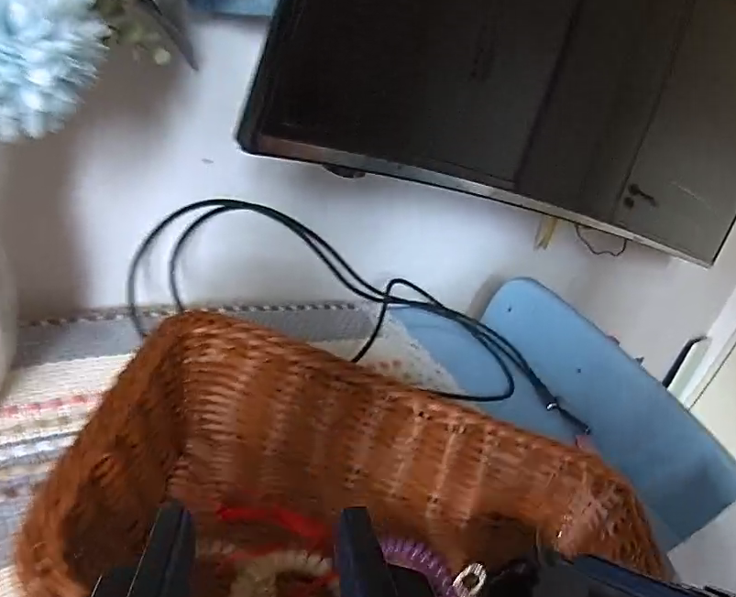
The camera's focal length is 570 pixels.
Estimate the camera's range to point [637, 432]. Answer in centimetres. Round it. 46
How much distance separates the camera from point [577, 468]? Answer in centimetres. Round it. 31
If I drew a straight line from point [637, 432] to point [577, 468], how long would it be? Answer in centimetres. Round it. 19
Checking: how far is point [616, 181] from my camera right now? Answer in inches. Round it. 19
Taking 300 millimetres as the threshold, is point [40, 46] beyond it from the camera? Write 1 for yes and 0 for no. 0
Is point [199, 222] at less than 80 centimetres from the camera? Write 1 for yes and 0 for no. 1
